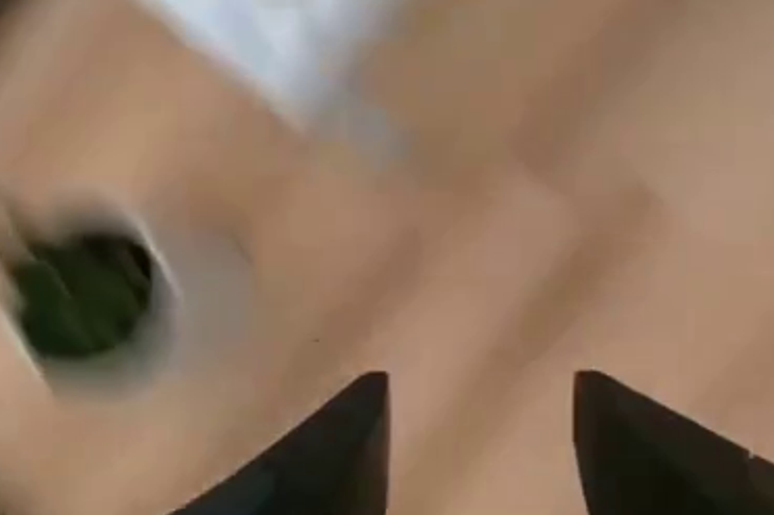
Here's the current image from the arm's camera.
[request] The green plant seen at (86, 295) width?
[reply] 2.2 in, roughly.
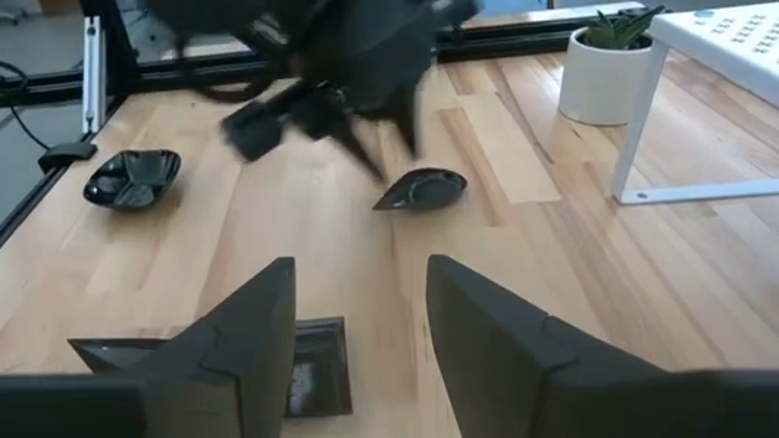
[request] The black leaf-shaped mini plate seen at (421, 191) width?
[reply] 1.3 in, roughly.
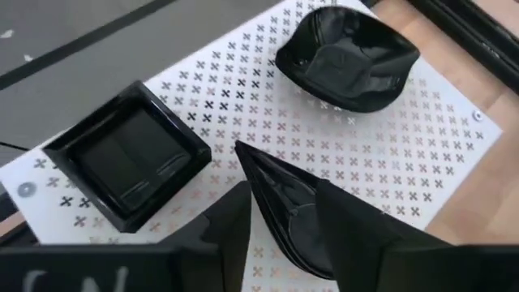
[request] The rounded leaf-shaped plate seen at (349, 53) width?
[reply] 3.5 in, roughly.
